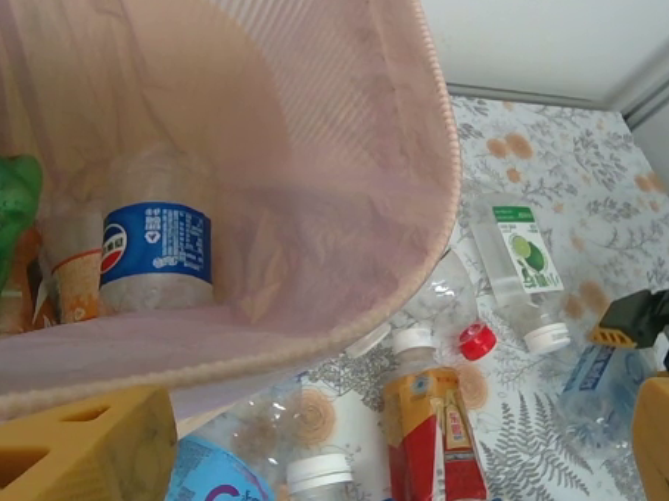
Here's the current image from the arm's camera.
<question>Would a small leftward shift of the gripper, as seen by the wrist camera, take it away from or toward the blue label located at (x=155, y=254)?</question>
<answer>toward</answer>
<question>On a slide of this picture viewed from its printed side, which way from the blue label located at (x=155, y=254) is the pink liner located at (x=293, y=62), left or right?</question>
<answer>right</answer>
